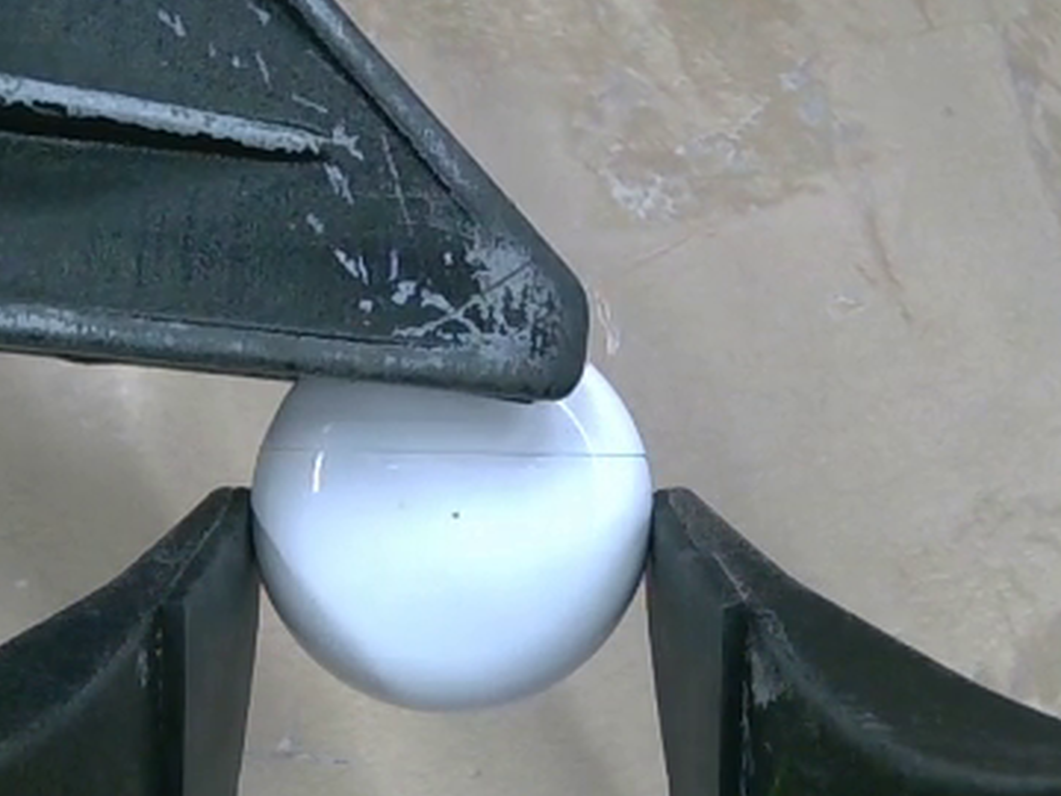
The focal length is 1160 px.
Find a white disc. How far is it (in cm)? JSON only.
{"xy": [449, 538], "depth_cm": 13.2}
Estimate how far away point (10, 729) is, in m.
0.074
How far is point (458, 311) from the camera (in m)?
0.120
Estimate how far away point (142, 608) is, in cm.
10.2
